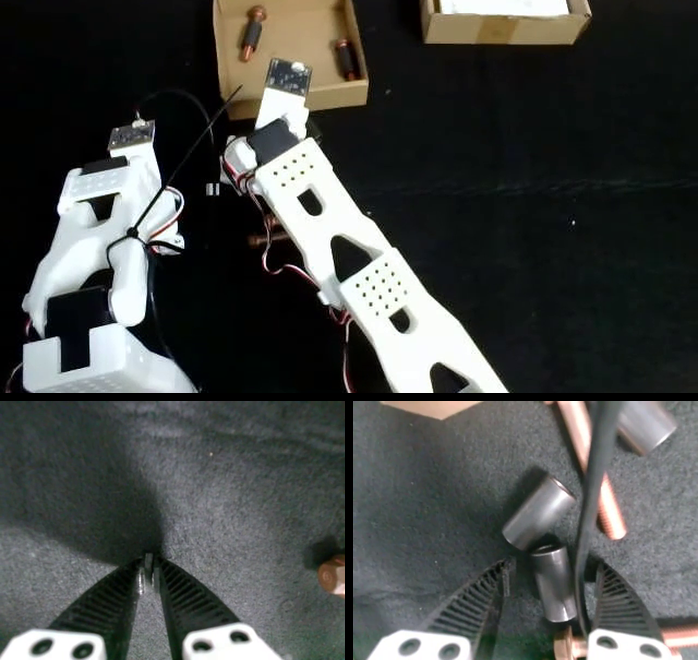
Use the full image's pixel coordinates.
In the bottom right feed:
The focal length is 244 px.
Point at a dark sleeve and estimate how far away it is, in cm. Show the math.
Position in the image: (555, 587)
Endpoints: (538, 587), (571, 580)
Span in pixels = sqrt((571 - 538)**2 + (587 - 580)**2) = 34 px
True span ~ 1.7 cm
Distance from the camera = focal length * true span / span in pixels = 244 * 1.7 / 34 = 12.2 cm
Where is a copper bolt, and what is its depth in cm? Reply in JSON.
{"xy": [578, 433], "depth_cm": 11.8}
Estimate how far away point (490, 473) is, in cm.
13.9
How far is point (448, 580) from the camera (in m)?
0.167
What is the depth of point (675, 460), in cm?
11.1
